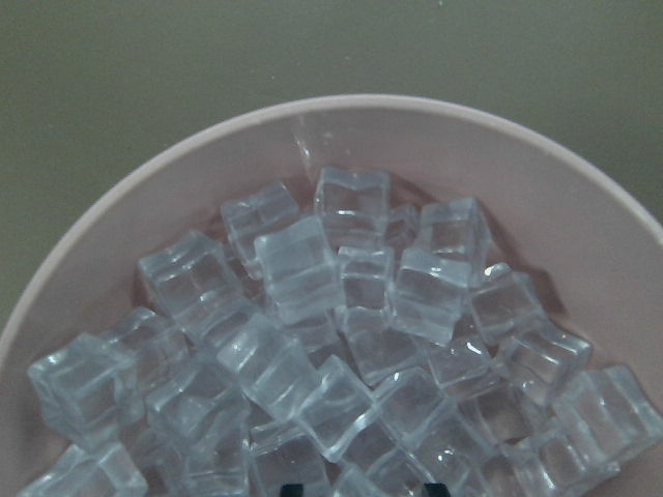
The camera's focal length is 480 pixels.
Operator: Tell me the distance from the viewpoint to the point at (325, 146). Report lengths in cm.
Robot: 14.6
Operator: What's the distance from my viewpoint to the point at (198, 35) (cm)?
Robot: 23.0
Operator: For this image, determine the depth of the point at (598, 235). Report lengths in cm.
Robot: 13.6
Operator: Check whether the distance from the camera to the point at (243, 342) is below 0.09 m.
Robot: No.
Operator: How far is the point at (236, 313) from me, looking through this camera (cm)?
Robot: 15.6
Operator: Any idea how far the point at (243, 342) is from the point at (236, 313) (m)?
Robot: 0.010
